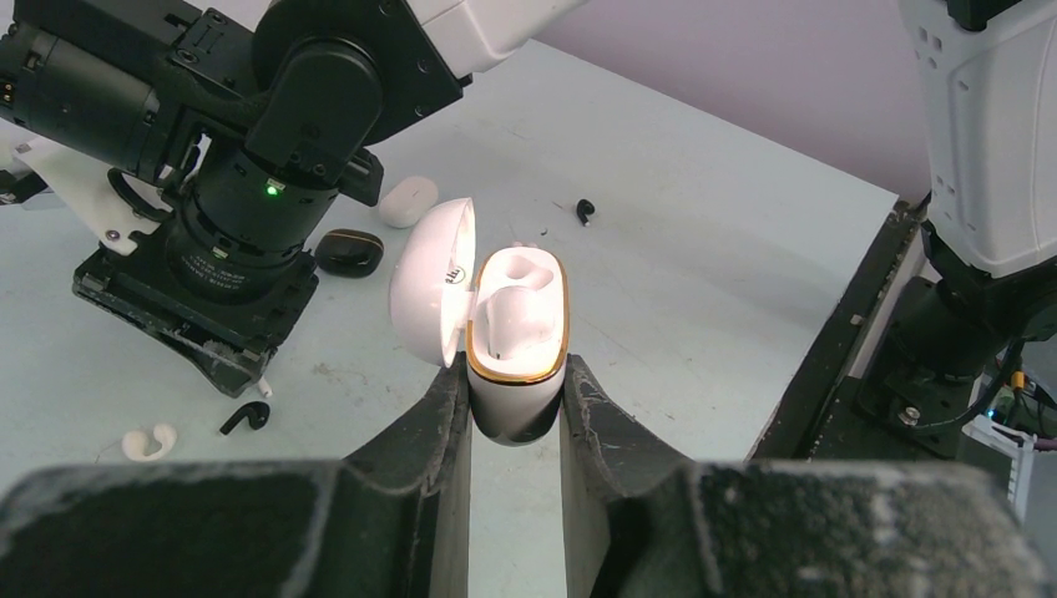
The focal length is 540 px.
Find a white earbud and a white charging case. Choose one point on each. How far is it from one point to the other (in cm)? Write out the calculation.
White earbud: at (519, 318), depth ≈ 11.2 cm
White charging case: at (445, 302), depth ≈ 10.8 cm
Difference in the image plane ≈ 1.5 cm
Depth difference = 11.2 − 10.8 = 0.4 cm
Straight-line distance = √(difference in the image plane² + depth difference²) = √(1.5² + 0.4²) = 1.6 cm
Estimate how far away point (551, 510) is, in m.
0.33
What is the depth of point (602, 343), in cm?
42.7
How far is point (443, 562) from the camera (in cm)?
7.5
